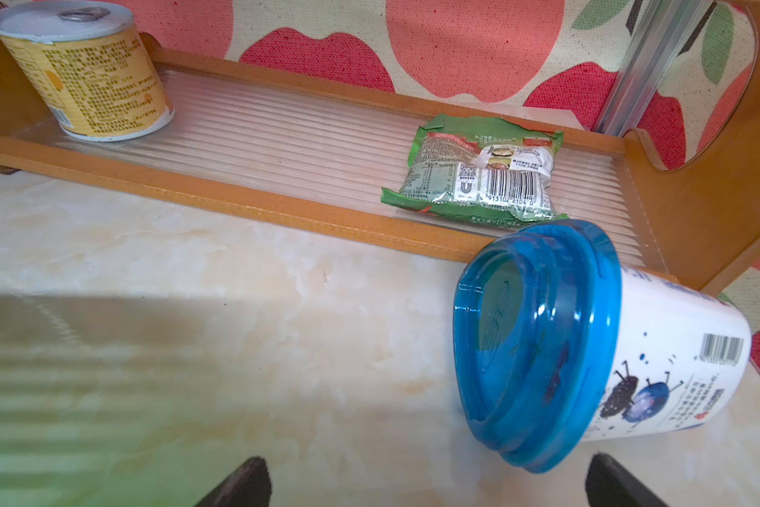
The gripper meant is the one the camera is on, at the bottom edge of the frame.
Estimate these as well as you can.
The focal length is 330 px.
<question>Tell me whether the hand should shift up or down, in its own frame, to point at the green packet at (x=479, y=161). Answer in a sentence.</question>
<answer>For pointing at the green packet at (x=479, y=161), the required vertical shift in the gripper's frame is up.</answer>
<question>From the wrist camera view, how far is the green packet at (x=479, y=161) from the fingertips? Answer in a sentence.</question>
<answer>From the fingertips, the distance to the green packet at (x=479, y=161) comes to 8.1 inches.</answer>
